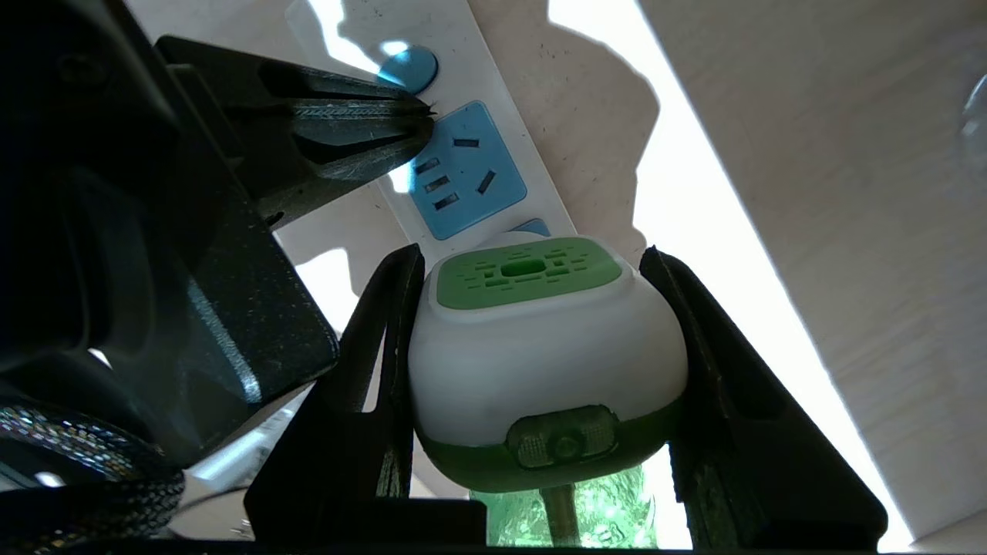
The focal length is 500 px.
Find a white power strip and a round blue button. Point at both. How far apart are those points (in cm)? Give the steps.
White power strip: at (433, 24), depth ≈ 20.0 cm
Round blue button: at (409, 70), depth ≈ 20.3 cm
Offset in the image plane ≈ 2.0 cm
Depth offset = 20.3 - 20.0 = 0.3 cm
Total distance = √(offset in the image plane² + depth offset²) = √(2.0² + 0.3²) = 2.0 cm
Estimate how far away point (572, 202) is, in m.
0.220
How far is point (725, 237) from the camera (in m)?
0.222
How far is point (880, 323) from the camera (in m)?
0.230
